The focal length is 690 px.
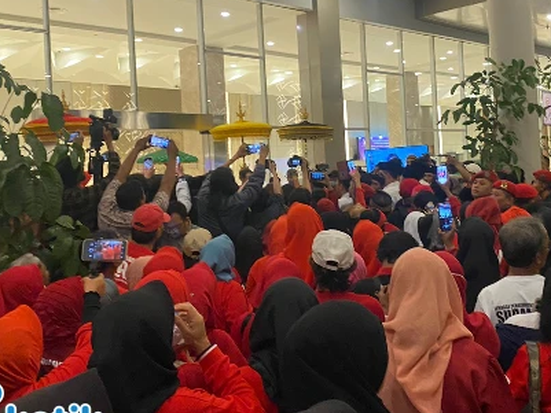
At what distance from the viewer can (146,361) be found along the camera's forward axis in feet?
6.11

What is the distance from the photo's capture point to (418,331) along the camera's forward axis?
7.14 feet

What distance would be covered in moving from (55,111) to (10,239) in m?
0.74

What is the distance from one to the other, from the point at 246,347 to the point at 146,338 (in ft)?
3.32

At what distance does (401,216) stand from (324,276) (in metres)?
3.54

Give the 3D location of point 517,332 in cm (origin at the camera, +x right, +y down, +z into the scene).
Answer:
(93, 48, 258)

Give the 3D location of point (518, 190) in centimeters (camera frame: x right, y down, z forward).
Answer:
(193, -13, 535)

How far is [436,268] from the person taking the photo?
91.2 inches

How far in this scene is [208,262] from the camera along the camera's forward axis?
3540mm

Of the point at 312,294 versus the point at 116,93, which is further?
the point at 116,93

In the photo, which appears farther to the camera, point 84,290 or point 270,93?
point 270,93

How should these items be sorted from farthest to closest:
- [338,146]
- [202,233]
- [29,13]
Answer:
[338,146], [29,13], [202,233]

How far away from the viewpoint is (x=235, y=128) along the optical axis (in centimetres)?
821

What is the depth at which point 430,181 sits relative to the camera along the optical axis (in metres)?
7.05

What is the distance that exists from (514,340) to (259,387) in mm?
1029

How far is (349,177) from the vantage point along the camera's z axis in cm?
756

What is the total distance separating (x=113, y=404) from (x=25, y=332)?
0.49 metres

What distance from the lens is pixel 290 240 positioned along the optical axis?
15.0 ft

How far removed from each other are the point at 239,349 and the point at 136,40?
9.43 m

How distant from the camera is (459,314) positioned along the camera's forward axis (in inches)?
93.4

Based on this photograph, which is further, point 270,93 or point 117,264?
point 270,93

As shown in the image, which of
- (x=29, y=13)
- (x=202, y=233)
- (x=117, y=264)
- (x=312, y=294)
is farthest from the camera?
(x=29, y=13)

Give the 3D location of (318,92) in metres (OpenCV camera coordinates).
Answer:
(0.79, -2.11, 12.74)
